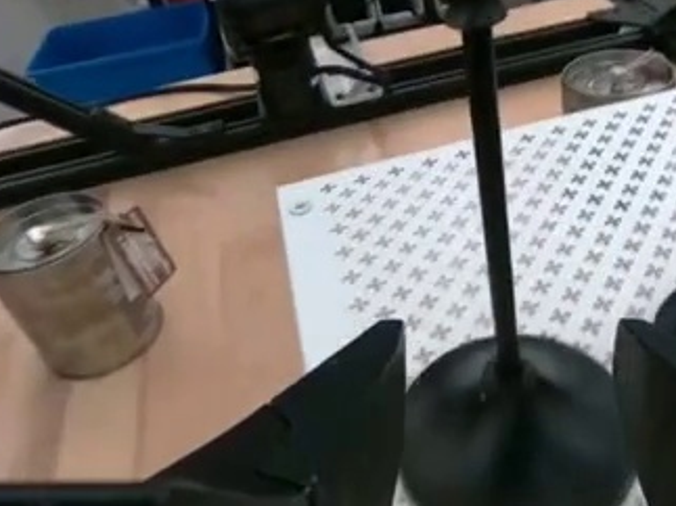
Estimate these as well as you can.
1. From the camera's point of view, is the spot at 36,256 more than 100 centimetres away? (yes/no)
no
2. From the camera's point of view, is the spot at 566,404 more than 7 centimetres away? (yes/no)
yes
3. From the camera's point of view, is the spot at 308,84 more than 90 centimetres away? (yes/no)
no
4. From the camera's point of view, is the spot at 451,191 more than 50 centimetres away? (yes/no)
no
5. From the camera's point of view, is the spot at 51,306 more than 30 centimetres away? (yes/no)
yes
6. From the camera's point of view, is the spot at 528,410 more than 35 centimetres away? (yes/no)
no
